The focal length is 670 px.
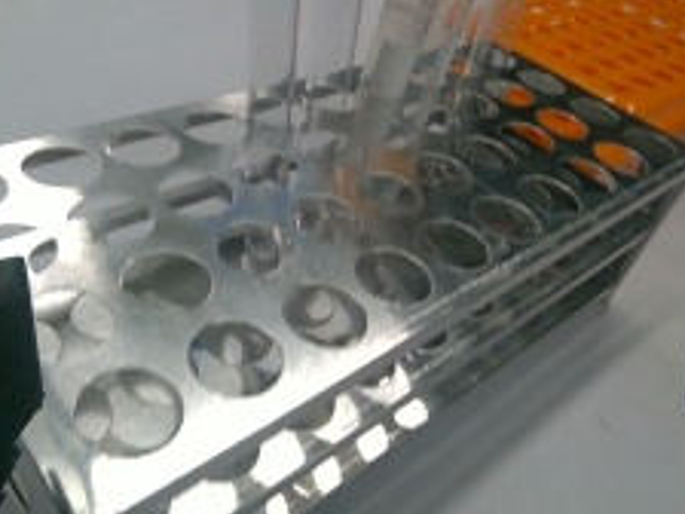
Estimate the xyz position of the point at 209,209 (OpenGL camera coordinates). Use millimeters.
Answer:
(-32, 11, -159)

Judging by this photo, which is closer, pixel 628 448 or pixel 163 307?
pixel 163 307

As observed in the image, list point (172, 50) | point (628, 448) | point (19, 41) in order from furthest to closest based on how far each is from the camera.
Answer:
1. point (172, 50)
2. point (19, 41)
3. point (628, 448)

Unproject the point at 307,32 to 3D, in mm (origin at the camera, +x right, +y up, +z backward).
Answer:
(-24, 147, -437)

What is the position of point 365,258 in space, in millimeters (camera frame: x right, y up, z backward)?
(5, 0, -160)

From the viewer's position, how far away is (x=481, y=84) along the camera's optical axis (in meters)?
0.252

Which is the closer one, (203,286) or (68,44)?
(203,286)

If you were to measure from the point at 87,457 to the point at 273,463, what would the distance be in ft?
0.156

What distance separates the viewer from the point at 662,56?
0.402 metres

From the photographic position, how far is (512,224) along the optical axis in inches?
7.35

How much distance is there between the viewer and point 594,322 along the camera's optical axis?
11.13 inches

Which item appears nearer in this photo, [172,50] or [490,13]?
[490,13]

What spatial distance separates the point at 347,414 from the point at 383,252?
0.131 ft

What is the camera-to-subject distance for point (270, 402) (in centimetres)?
12.3

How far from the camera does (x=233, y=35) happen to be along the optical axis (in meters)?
0.409

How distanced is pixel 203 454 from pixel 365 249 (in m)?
0.069

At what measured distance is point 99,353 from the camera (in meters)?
0.120

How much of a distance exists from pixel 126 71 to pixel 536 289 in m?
0.251

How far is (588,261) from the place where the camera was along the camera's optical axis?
0.225 metres

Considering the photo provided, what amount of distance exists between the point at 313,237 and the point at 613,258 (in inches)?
5.16

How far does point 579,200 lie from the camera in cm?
20.4

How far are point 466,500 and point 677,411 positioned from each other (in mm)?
102

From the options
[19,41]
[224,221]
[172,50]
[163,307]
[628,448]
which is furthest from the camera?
[172,50]
